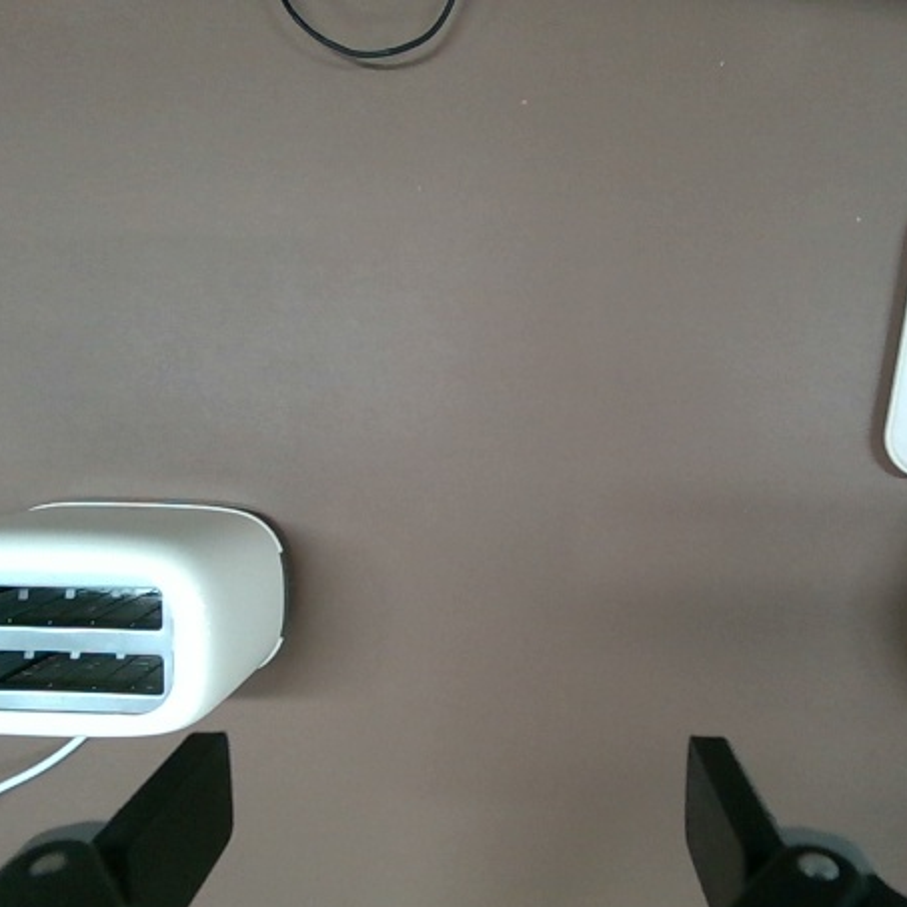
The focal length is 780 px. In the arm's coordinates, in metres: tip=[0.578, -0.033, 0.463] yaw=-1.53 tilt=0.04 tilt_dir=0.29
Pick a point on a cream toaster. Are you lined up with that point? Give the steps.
Cream toaster: pixel (73, 643)
Going straight down, the gripper lands at: (501, 537)
Offset right in the image: about -0.273 m
Offset up in the image: about -0.048 m
Image right, in the arm's axes = (cos(yaw), sin(yaw)) = (cos(-1.53), sin(-1.53)) = (0.041, -0.999)
Image up, in the arm's axes = (-sin(yaw), cos(yaw)) = (0.999, 0.041)
Move = offset right * image right + offset up * image up = -0.273 * (0.041, -0.999) + (-0.048) * (0.999, 0.041) = (-0.059, 0.271) m
Goal = tip + move = (0.578, -0.033) + (-0.059, 0.271) = (0.519, 0.238) m
Length of the move = sqrt((-0.059)^2 + 0.271^2) = 0.277 m
Lined up (within 0.02 m)? 0.277 >= 0.02, so no
